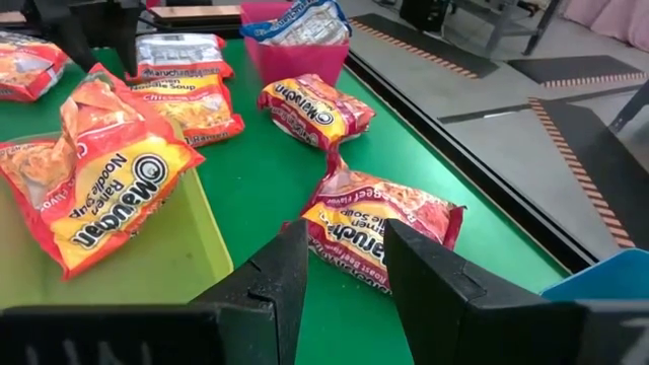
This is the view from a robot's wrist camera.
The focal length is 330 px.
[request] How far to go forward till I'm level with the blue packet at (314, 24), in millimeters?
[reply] About 358 mm.
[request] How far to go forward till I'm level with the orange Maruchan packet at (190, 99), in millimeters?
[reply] About 277 mm.
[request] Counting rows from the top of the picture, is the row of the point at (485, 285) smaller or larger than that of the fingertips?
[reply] The row number is larger for the point at (485, 285).
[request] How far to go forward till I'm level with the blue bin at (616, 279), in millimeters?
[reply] About 105 mm.
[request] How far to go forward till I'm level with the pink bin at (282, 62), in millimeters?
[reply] About 364 mm.
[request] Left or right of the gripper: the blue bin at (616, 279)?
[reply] Going by the photo, right.
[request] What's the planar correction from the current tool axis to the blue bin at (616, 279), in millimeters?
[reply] Shift 206 mm to the right and 98 mm down.
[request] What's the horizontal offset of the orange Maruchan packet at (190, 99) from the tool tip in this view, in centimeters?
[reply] Roughly 15.9 cm to the left.
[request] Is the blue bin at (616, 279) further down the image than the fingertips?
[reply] Yes.
